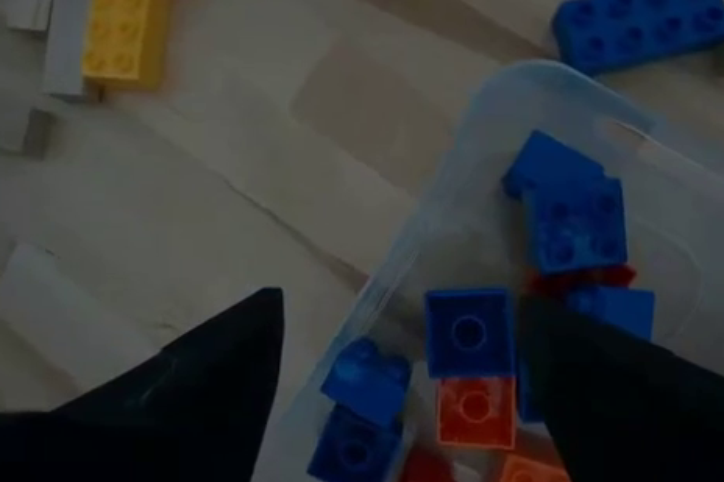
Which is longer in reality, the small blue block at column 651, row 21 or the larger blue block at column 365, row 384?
the small blue block
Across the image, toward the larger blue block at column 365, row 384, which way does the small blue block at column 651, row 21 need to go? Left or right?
left
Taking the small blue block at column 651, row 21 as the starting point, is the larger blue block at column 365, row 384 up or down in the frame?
down
